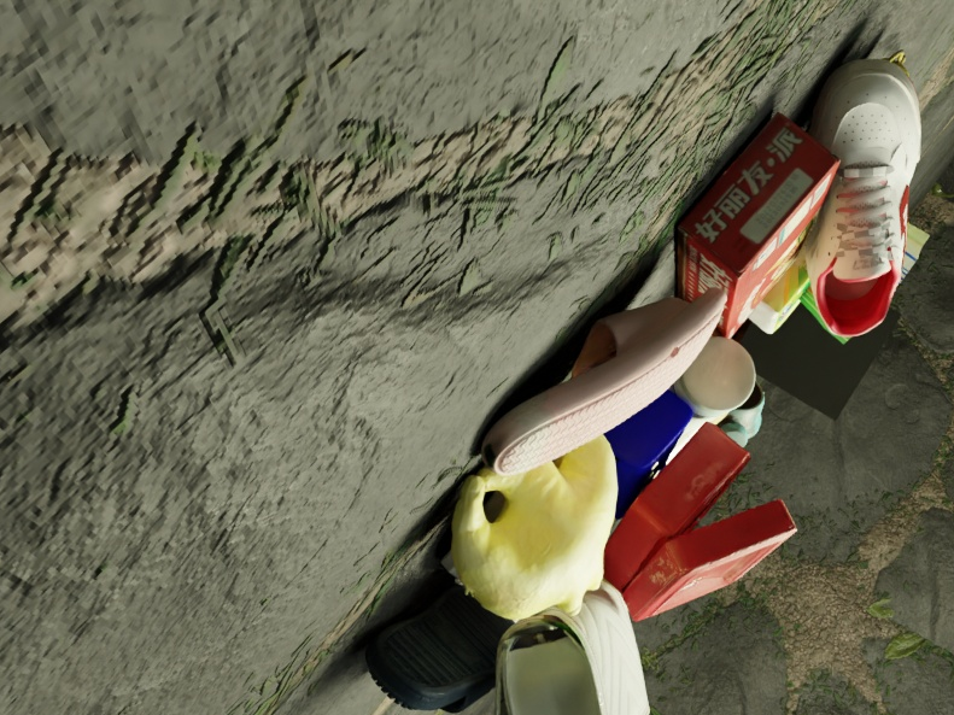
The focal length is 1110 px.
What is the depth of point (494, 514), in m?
0.90
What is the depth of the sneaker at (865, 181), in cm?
90.0
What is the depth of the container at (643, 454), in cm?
97.8
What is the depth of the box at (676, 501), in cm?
99.5
